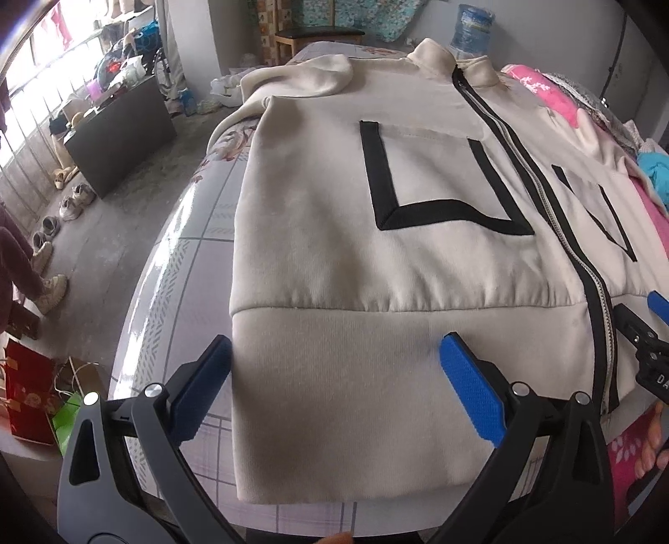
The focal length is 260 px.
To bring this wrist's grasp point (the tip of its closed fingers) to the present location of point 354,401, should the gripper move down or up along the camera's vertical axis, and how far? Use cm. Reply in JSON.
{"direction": "down", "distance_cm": 2.0}

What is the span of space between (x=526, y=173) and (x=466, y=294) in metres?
0.175

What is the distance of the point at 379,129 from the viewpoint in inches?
7.73

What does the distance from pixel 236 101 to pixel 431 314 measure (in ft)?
5.288

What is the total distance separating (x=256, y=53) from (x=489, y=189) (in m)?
1.950

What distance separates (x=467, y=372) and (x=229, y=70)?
185.0 centimetres

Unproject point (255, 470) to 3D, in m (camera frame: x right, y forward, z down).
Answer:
(-0.033, 0.078, 0.083)

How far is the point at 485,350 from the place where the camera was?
0.105 m

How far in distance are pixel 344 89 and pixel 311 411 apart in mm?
307

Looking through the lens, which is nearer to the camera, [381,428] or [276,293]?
[381,428]

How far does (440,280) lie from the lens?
12.2 centimetres

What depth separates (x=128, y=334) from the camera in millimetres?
113

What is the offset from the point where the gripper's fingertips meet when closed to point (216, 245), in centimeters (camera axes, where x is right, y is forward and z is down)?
(-7.1, 1.1, -4.8)

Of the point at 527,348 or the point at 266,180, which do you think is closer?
the point at 527,348

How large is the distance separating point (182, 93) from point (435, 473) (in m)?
1.901

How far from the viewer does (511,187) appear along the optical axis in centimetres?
17.3

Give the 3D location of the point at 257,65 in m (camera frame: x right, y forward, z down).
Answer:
(-0.535, 1.294, -1.377)

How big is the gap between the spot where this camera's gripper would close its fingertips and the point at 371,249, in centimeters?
4.8

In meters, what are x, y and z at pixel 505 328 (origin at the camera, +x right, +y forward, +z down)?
(0.086, 0.108, 0.031)

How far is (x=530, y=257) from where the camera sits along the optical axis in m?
0.126

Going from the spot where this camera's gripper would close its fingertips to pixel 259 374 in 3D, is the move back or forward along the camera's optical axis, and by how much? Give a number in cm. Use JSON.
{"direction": "back", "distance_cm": 3.4}

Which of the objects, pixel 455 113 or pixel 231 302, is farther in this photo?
pixel 455 113

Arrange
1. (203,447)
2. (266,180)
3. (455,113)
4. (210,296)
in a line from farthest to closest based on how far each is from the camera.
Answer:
1. (455,113)
2. (266,180)
3. (210,296)
4. (203,447)

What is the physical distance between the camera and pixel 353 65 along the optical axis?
29.4cm

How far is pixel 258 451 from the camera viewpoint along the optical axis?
0.082 meters

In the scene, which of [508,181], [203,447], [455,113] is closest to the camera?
[203,447]

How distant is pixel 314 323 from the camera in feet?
0.359
